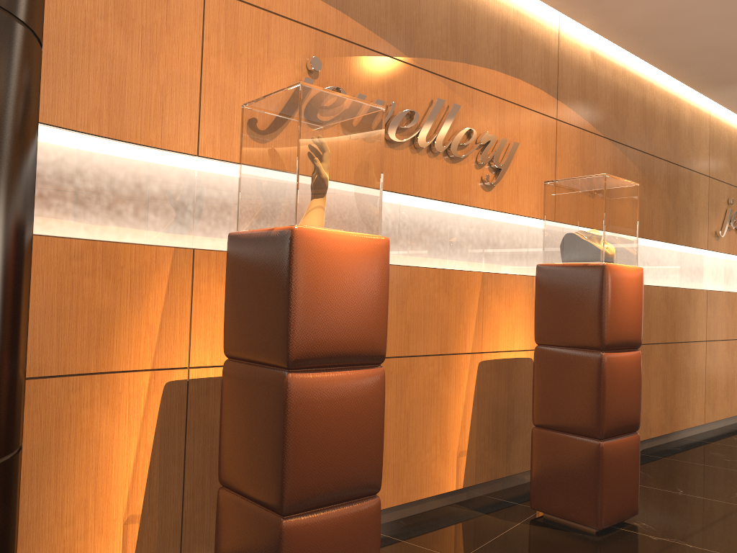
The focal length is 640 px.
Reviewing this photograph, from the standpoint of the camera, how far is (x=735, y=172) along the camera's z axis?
6.95 m

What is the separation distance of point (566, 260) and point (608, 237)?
27cm

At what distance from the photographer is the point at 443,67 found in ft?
12.6

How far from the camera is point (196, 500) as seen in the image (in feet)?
9.09

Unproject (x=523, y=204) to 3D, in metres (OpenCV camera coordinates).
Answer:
(1.06, -0.49, 4.37)

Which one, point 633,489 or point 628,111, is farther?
point 628,111

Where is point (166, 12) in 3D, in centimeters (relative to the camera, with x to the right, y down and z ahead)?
(-85, -111, 268)

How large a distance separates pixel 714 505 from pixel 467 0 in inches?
141

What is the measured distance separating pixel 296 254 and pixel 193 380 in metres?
0.96

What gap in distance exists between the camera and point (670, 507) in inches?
159

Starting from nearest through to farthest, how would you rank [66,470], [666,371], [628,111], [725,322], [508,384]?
[66,470] < [508,384] < [628,111] < [666,371] < [725,322]

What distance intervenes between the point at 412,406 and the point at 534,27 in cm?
276

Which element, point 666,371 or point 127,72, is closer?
point 127,72

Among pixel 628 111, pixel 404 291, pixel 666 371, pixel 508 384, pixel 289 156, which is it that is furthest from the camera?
pixel 666 371

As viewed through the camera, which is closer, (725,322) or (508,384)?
(508,384)

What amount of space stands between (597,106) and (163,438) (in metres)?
4.07

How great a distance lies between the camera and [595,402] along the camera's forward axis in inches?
139

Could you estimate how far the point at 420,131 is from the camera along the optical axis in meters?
3.64

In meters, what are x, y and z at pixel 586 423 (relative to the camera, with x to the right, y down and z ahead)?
(1.21, 0.82, 3.56)

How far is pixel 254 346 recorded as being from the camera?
7.47 feet

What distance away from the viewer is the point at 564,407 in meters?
3.65

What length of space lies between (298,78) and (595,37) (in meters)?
2.97

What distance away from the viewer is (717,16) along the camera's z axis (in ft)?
14.7
